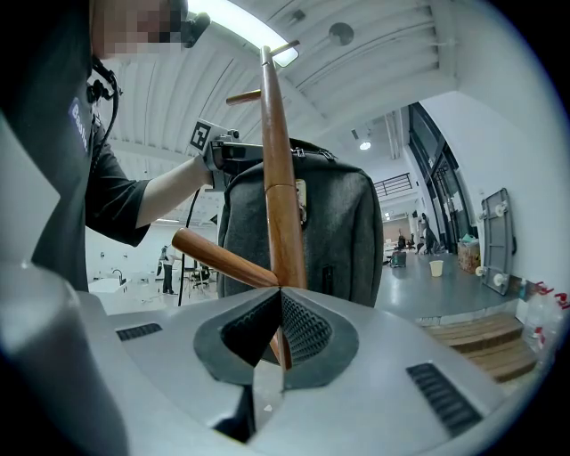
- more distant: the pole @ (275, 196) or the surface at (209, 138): The surface at (209, 138).
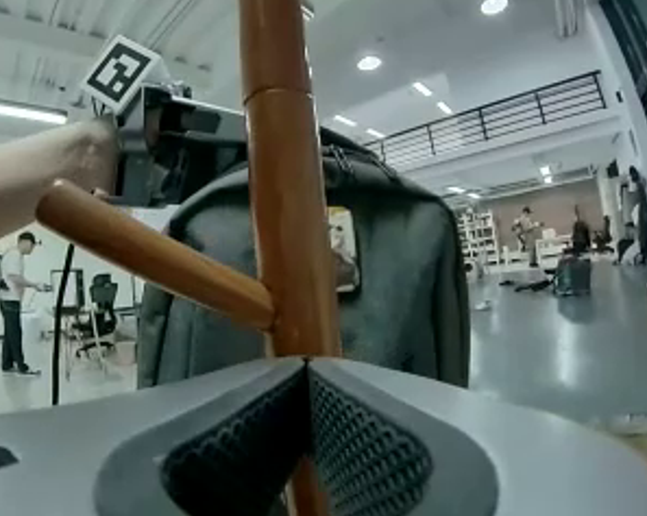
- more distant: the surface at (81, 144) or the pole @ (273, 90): The surface at (81, 144).
